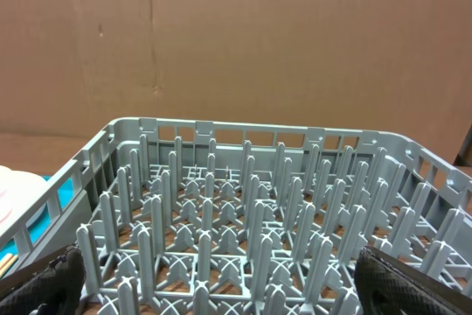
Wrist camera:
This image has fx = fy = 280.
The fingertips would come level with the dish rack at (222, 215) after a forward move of 239 millimetres.
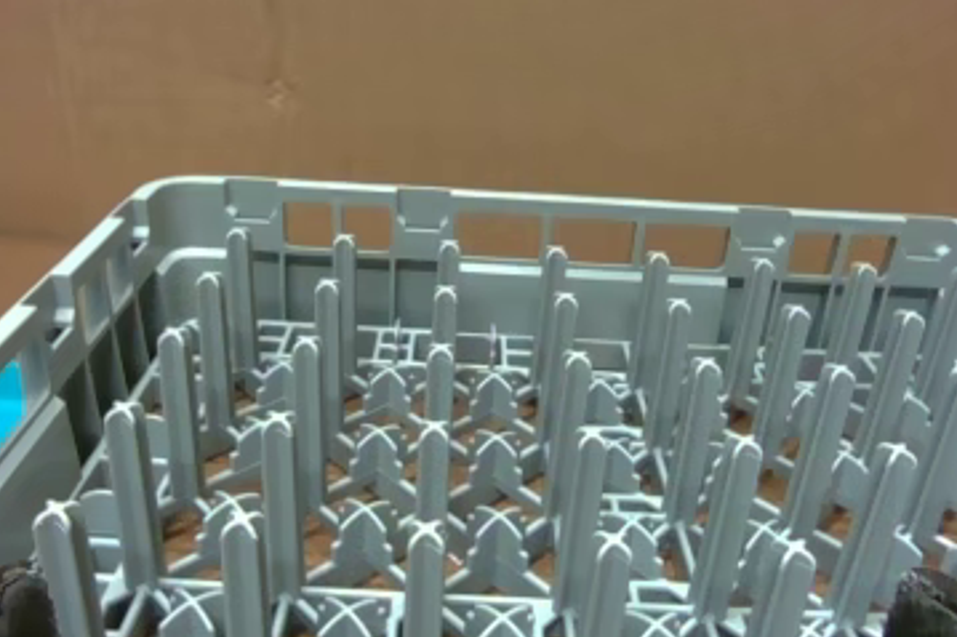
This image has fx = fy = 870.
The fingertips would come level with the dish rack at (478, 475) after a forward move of 239 millimetres.
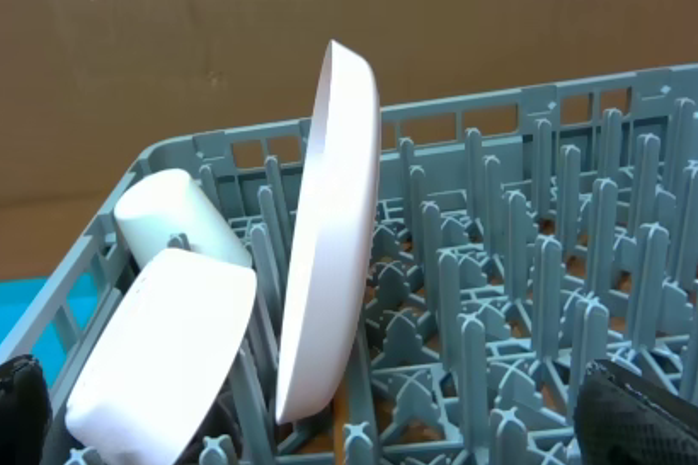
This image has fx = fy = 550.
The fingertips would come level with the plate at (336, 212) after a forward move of 105 millimetres.
